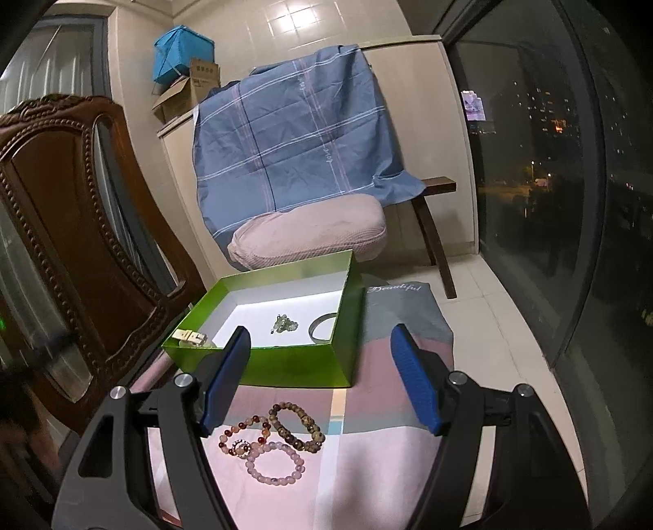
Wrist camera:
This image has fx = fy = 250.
(1) Along the viewing direction, how far away is the pink cloth located at (x=367, y=461)? Round it.
Solution: About 17 centimeters
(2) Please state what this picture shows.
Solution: The picture shows a gripper positioned above a cloth-covered surface holding beaded bracelets and an open green box with a few small items inside, in a tiled room beside dark windows.
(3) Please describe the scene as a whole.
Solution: Three beaded bracelets lie on a pastel cloth in front of an open green box with a white interior, which contains a bangle and other small items, while the black and blue jaws of a gripper extend in from the bottom of the view. Behind the box are a pinkish cushion and a blue checked cloth draped over a piece of furniture, with a cardboard box and a blue bag in the upper corner. A carved wooden chair back stands on the left, and large windows on the right look out on lights in the dark.
